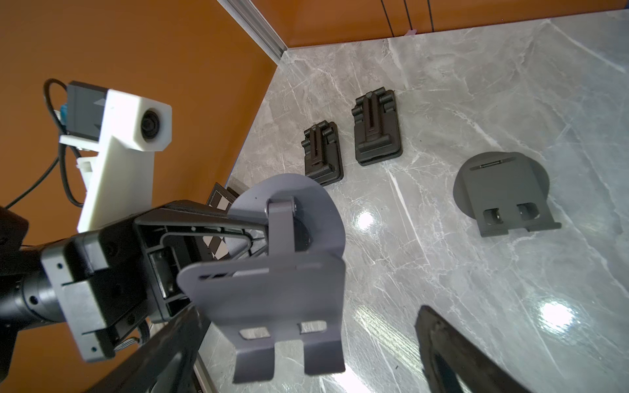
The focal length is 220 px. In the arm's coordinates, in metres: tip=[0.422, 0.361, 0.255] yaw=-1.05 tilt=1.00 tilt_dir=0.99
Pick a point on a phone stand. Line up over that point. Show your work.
Phone stand: at (285, 234)
Spot straight below the gripper: (328, 314)
Error right in the image ≈ -0.029 m
Error up in the image ≈ 0.038 m
Image right, in the arm's axes = (cos(yaw), sin(yaw)) = (cos(-1.05), sin(-1.05)) = (0.498, -0.867)
Image up, in the arm's axes = (-sin(yaw), cos(yaw)) = (0.867, 0.498)
Move = error right · image right + error up · image up = -0.029 · (0.498, -0.867) + 0.038 · (0.867, 0.498) = (0.019, 0.044) m
Goal = tip + move = (0.422, 0.361) + (0.019, 0.044) = (0.441, 0.405) m
Distance to move = √(0.019² + 0.044²) = 0.048 m
Lined up already (within 0.02 m)? 0.048 ≥ 0.02, so no
